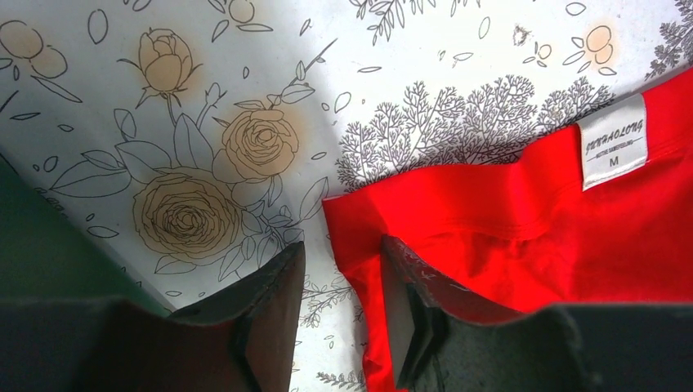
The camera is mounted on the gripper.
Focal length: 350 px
- In this shot from the gripper camera, is the red cloth seen at x=540, y=242 aligned to within 0.04 metres with the direction the gripper points? Yes or no?
= No
- Is the white label seen at x=612, y=128 situated to the left of the gripper? Yes or no?
= No
- relative to the white label seen at x=612, y=128, is the red cloth seen at x=540, y=242 down or up in the photo
= down
